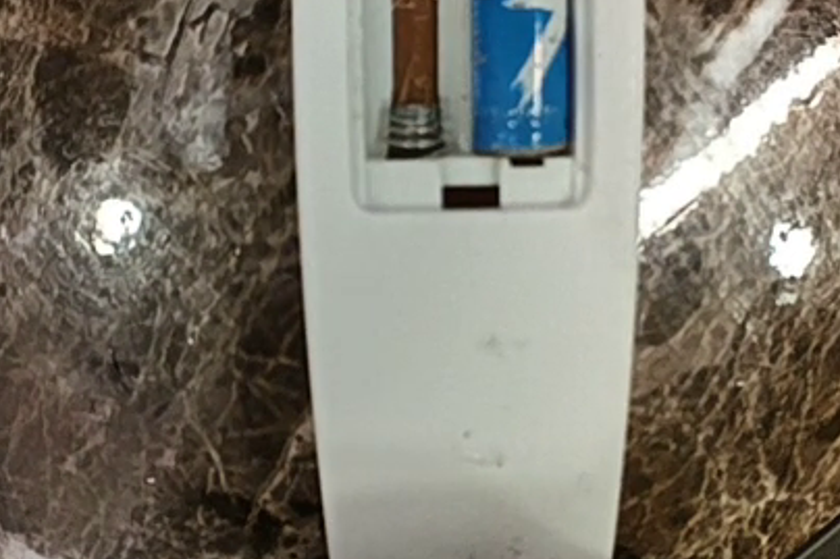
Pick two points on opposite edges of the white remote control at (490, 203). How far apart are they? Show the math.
True span ≈ 3.4 cm
Edges: (298, 203), (637, 203)
Apparent span = 637 − 298 = 339 px
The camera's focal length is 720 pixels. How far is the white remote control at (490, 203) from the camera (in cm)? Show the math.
Distance from the camera = focal length × true span ÷ apparent span = 720 × 3.4 ÷ 339 = 7.2 cm
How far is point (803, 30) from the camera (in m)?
0.090
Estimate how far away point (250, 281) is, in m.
0.092
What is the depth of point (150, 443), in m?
0.095
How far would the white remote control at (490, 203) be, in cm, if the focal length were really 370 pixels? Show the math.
Distance from the camera = focal length × true span ÷ apparent span = 370 × 3.4 ÷ 339 = 3.7 cm
